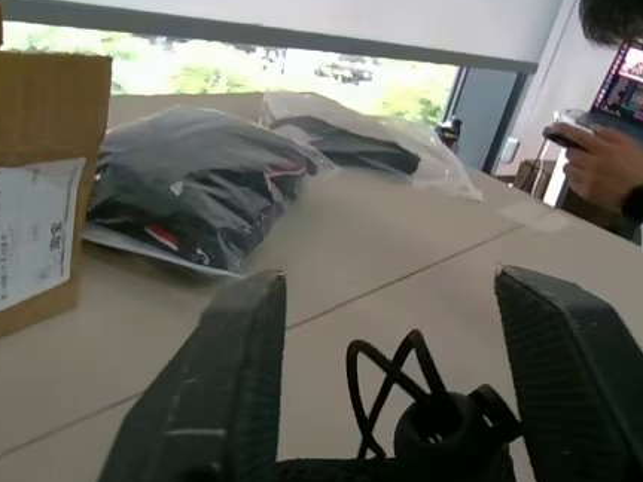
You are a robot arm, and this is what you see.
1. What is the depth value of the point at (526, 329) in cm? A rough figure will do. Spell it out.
nine centimetres
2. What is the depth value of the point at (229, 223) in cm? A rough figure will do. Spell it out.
thirty-four centimetres
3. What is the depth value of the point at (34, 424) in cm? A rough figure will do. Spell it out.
twenty-two centimetres
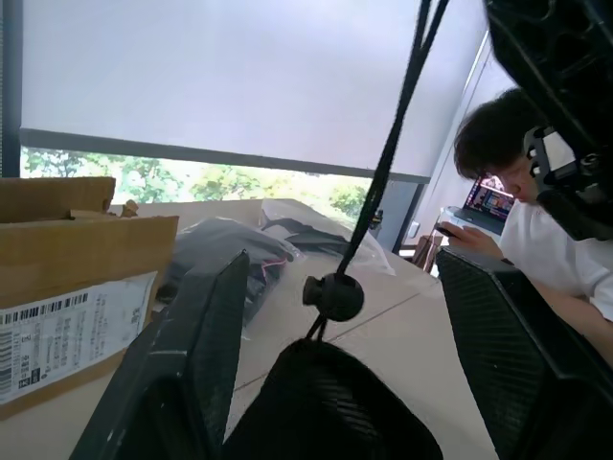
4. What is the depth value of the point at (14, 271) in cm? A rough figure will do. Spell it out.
twenty centimetres
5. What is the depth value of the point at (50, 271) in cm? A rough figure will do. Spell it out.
twenty-two centimetres
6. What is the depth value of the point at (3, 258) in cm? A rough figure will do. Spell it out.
nineteen centimetres
